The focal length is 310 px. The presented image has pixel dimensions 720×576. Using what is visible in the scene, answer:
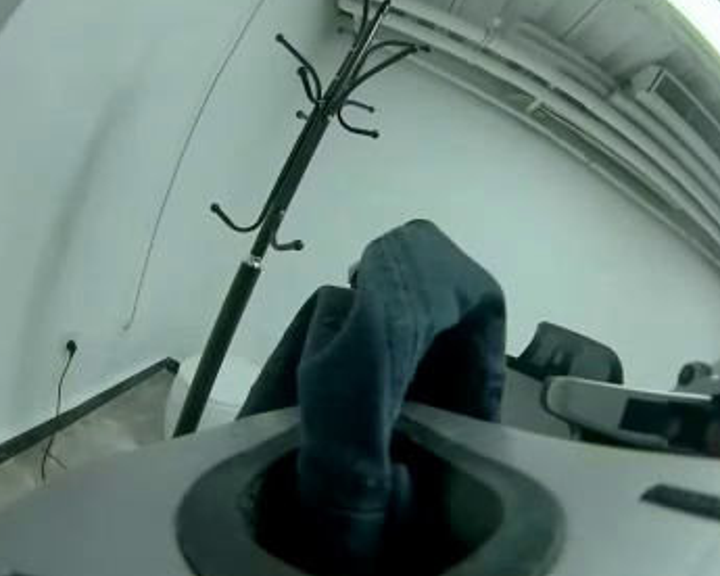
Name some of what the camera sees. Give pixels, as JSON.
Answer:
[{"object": "garment", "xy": [408, 328]}]

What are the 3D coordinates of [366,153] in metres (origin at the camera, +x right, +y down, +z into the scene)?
(0.041, -0.826, 1.816)

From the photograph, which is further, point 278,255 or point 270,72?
point 278,255

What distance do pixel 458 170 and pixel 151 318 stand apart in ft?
6.412

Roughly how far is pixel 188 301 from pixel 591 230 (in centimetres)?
274.3

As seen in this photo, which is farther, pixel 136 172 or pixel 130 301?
pixel 130 301

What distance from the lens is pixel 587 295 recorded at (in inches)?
78.27

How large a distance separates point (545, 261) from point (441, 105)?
4.110 ft

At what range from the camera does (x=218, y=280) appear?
1868 mm

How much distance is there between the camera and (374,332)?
82 millimetres

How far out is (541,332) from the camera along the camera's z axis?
2.803 ft

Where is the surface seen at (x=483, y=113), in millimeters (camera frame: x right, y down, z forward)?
(827, -1131, 1802)

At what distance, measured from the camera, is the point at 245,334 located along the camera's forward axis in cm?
192.1

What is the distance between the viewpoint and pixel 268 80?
1.382m

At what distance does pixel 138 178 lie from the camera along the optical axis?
0.912 metres

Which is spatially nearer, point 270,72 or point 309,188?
point 270,72

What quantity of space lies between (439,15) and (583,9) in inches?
32.44

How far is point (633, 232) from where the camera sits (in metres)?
1.951
